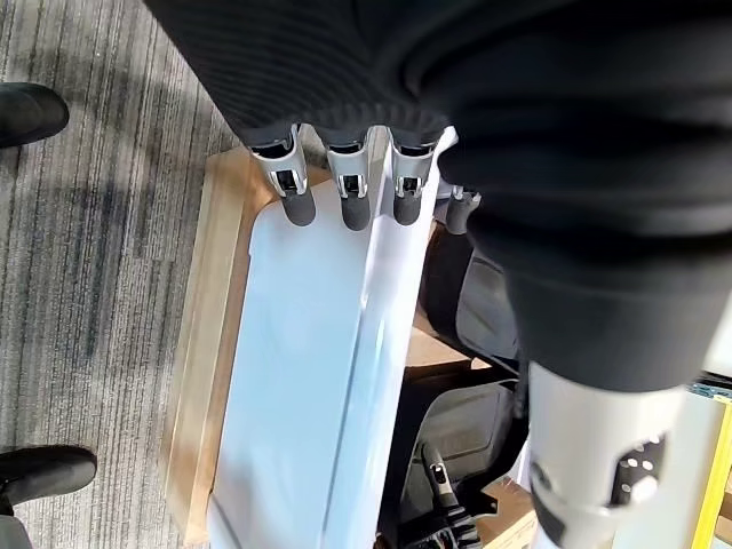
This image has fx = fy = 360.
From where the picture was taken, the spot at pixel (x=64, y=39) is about 0.468 m away.
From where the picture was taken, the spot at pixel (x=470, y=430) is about 0.398 m away.
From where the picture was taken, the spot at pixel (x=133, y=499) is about 0.602 m away.
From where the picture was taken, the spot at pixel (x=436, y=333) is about 0.325 m away.
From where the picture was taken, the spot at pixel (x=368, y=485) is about 0.183 m away.
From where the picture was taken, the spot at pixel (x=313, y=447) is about 0.224 m away.
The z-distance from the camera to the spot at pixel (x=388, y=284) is 0.179 m.
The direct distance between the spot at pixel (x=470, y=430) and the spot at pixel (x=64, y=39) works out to 0.718 m.
